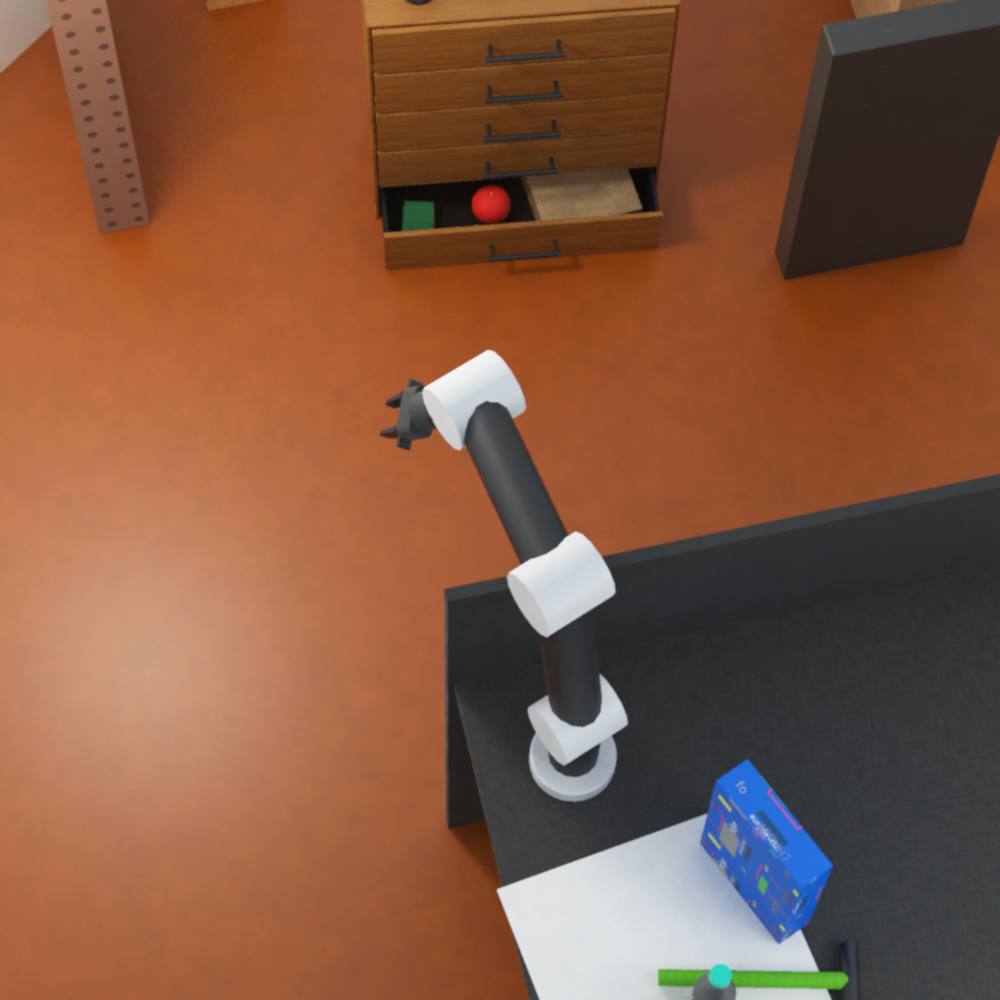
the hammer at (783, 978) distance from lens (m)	3.90
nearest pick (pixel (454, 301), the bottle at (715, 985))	bottle at (715, 985)
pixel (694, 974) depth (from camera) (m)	3.90
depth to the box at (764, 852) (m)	3.75
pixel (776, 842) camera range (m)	3.72
